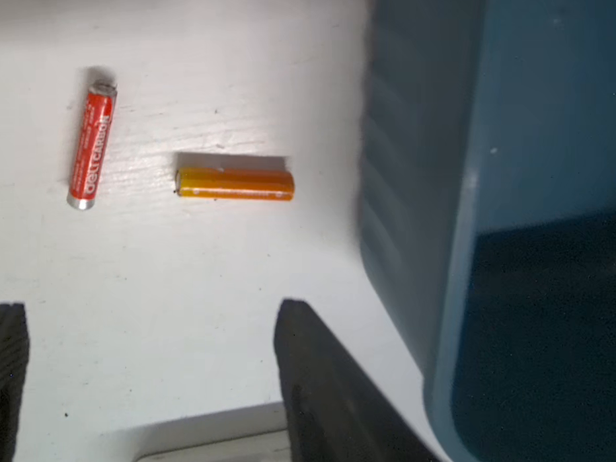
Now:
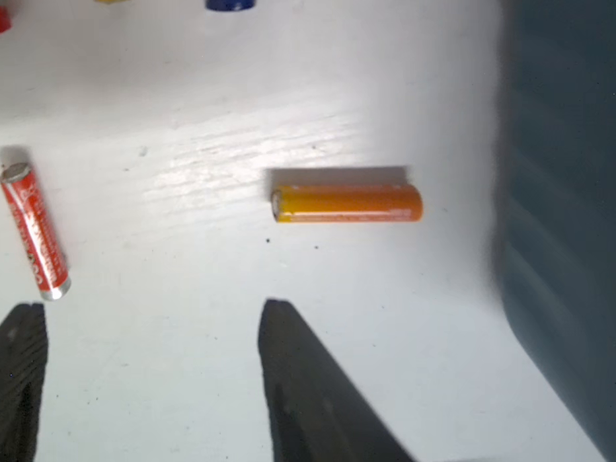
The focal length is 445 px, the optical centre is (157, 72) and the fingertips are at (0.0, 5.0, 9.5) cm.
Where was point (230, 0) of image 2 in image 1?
out of view
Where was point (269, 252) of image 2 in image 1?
[175, 202]
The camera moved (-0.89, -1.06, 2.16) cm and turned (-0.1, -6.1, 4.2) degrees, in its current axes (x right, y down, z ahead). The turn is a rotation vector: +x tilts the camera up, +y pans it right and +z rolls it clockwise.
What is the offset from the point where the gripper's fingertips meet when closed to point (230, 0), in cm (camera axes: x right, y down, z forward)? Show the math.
Match in image 1: out of view, so can't triangulate
Estimated depth ≈ 11.0 cm
Right of the camera = (x − centre x) × depth / focal length = (230 − 157) × 11.0 / 445 = 1.8 cm
Down from the camera = (y − centre y) × depth / focal length = (0 − 72) × 11.0 / 445 = -1.8 cm
Offset = (right, down, depth) − fingertips = (1.8, -1.8, 11.0) − (0.0, 5.0, 9.5) = (1.8, -6.8, 1.5) cm
Between the fingers? no
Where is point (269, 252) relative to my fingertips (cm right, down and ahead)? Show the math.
Match in image 1: (175, 202)
Lens distortion: small
Without the rotation = (175, 202) rotated by (0.1, 6.1, -4.2) degrees = (232, 199)
Parallax in y = 199 − 252 = -53 px
Pixels from centre = 199 − 72 = 127 px
Depth = (focal length × move down − pixels from centre × move ahead) / parallax = (445 × (-1.06) − 127 × 2.16) / (-53) = (-471.7 − 274.32) / (-53) = -746.02 / (-53) = 14.1 cm
Right of the camera ≈ 3.5 cm
Down from the camera ≈ 5.3 cm
Offset = (right, down, depth) − fingertips = (3.5, 5.3, 14.1) − (0.0, 5.0, 9.5) = (3.5, 0.3, 4.6) cm
Between the fingers? no
